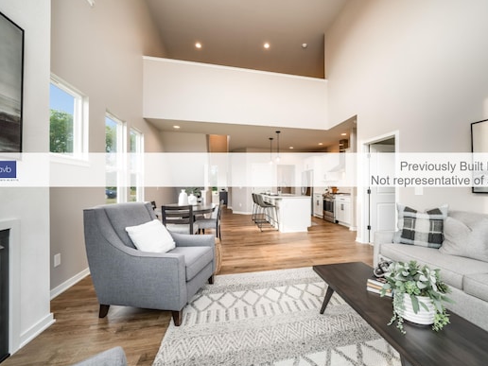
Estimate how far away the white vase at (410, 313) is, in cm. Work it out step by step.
Opposite edges: (395, 307), (435, 315)
Physical size: about 22.6 cm
Size in pixels = sqrt((435 - 395)^2 + (315 - 307)^2) = 41 px
Focal length: about 240 px
Depth = focal length * physical size / size in pixels = 240 * 22.6 / 41 = 132.3 cm
